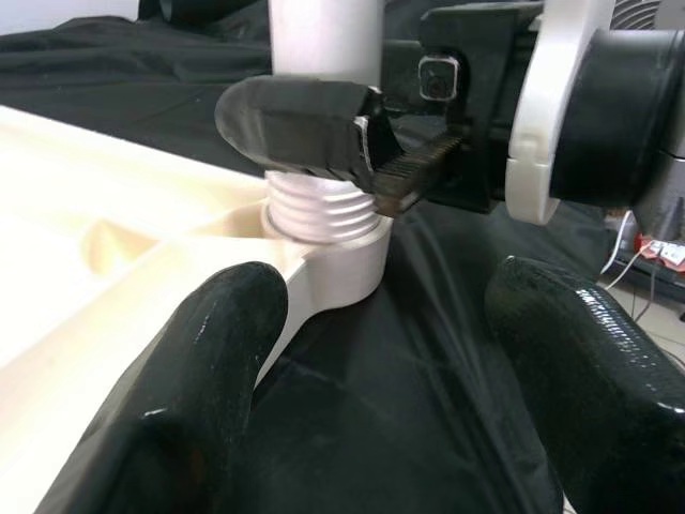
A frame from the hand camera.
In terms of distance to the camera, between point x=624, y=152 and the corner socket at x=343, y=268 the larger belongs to the corner socket at x=343, y=268.
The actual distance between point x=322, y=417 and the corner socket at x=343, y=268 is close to 2.1 inches.
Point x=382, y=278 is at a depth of 7.7 inches.
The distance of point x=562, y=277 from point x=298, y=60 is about 3.5 inches.
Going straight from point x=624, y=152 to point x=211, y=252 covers 5.0 inches.
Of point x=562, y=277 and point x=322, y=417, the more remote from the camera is point x=322, y=417.
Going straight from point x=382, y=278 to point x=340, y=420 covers 2.8 inches.
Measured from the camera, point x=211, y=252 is 6.1 inches away.
